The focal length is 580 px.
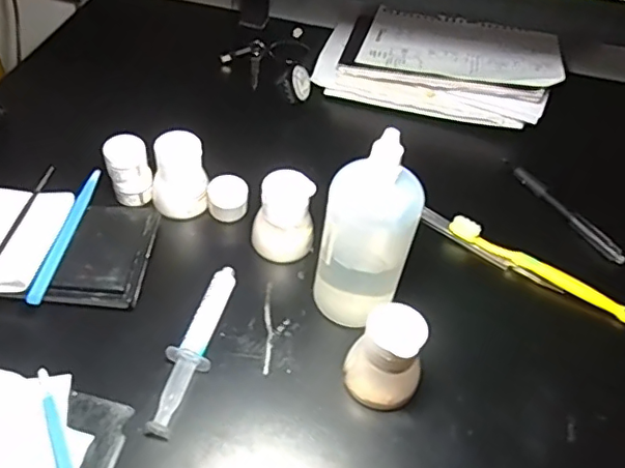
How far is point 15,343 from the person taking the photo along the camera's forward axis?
0.40 meters

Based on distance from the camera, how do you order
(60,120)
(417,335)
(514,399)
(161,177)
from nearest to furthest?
(417,335), (514,399), (161,177), (60,120)

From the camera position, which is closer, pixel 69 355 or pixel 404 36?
pixel 69 355

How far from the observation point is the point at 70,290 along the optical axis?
418 millimetres

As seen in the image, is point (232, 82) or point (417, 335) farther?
point (232, 82)

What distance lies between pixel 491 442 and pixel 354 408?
0.297 ft

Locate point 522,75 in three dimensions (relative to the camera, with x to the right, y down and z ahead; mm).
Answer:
(217, -164, 614)

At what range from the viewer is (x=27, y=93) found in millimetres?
616

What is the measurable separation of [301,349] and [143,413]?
0.386ft

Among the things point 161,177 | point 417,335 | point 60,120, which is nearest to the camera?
point 417,335

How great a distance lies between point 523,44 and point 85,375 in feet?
1.86

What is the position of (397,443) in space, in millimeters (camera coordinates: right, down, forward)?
(55, 136, 380)

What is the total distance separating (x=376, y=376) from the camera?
15.43 inches

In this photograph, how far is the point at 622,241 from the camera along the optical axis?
1.769 feet

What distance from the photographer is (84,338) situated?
407mm

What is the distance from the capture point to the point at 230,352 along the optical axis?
414 mm

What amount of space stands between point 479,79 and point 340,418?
1.284 ft

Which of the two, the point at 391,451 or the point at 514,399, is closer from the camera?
the point at 391,451

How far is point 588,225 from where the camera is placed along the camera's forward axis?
1.697ft

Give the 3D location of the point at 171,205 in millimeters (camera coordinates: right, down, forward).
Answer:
(-120, -24, 487)

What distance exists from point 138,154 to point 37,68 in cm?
26.4

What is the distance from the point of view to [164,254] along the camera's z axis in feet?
1.54

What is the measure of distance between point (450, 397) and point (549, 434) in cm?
6.7
